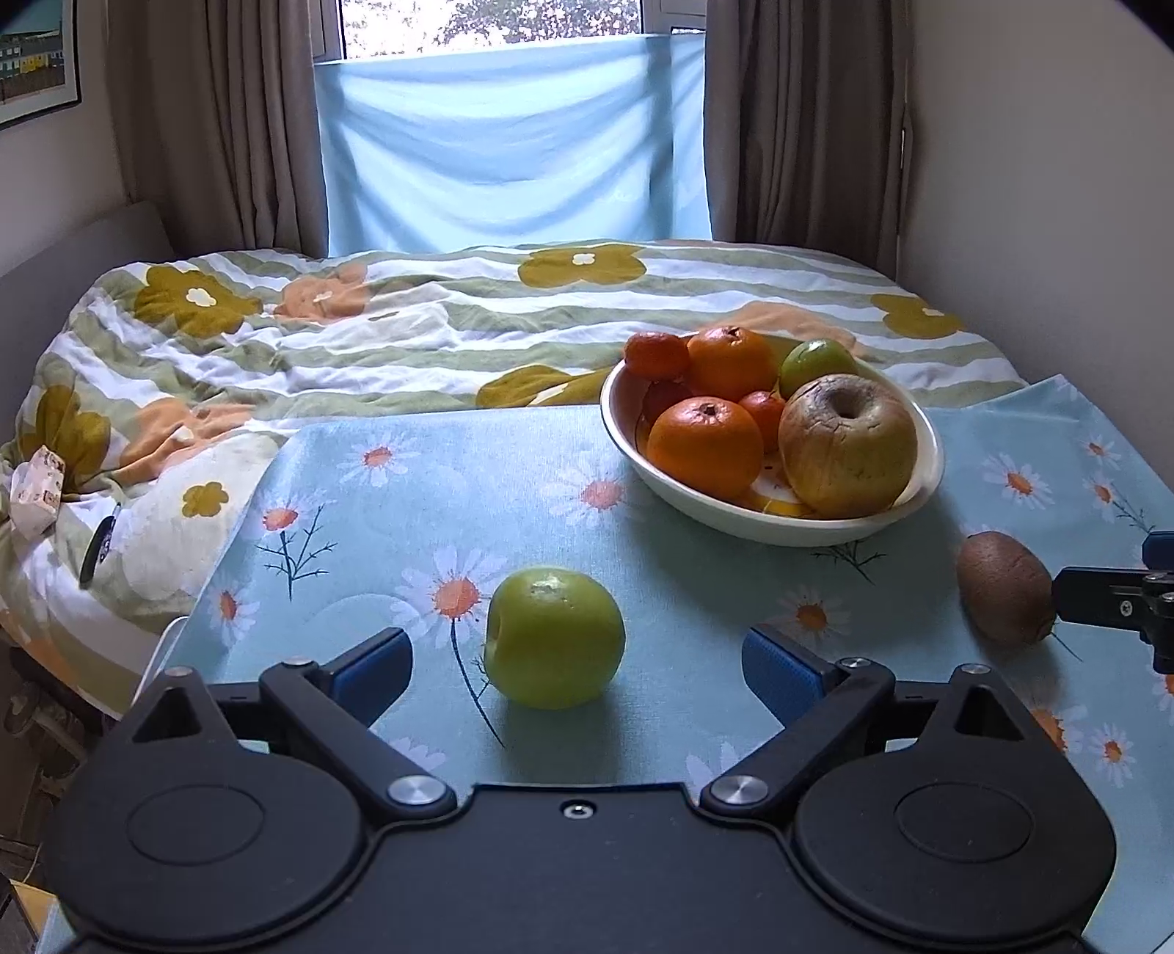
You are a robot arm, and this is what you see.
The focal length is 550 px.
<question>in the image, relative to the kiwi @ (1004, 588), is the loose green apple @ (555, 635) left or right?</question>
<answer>left</answer>
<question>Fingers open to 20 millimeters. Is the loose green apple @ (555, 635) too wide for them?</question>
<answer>yep</answer>
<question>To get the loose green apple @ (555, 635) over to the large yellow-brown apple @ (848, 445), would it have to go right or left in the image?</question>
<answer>right</answer>
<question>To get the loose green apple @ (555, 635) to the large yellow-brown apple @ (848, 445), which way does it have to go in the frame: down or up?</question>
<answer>up</answer>
